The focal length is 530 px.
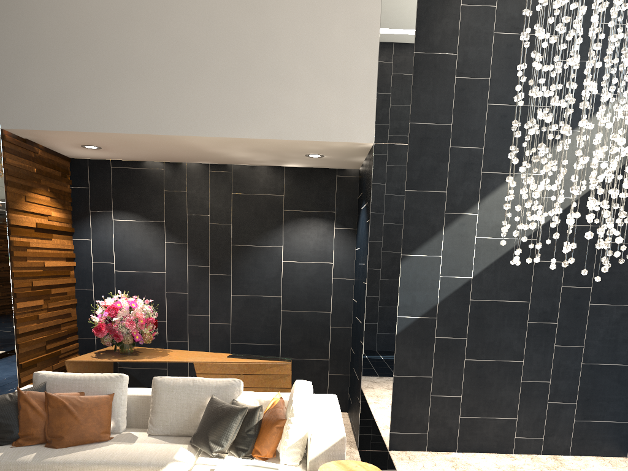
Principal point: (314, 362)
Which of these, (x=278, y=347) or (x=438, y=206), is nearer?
(x=438, y=206)

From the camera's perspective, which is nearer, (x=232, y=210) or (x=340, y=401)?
(x=232, y=210)

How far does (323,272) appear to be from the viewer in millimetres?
6064

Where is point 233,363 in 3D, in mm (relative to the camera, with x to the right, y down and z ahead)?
(-822, 8, 5391)

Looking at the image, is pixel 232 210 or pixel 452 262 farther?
pixel 232 210

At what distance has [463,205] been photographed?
4693 mm

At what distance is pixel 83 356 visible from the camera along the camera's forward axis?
5411 millimetres

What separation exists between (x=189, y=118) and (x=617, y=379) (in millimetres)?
4563

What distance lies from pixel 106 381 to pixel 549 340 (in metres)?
3.89

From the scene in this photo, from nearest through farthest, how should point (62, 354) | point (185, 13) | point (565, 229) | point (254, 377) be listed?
point (185, 13), point (565, 229), point (254, 377), point (62, 354)

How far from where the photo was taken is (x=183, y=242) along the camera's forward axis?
5.98 meters

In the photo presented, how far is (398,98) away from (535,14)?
1.30 meters

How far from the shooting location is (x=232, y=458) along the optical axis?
11.9ft

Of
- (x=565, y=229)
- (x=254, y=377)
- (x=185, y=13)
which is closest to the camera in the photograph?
(x=185, y=13)

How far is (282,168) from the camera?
19.2 feet

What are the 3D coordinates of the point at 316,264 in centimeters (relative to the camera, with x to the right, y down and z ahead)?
(2, -112, 605)

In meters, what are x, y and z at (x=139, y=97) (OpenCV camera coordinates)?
(-1.48, -2.25, 4.50)

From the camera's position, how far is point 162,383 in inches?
160

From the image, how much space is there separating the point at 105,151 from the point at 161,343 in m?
2.11

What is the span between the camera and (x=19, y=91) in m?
4.48

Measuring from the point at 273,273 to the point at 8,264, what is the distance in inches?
103

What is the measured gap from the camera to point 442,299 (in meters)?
4.85

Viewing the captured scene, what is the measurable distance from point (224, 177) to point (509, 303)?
10.9 ft
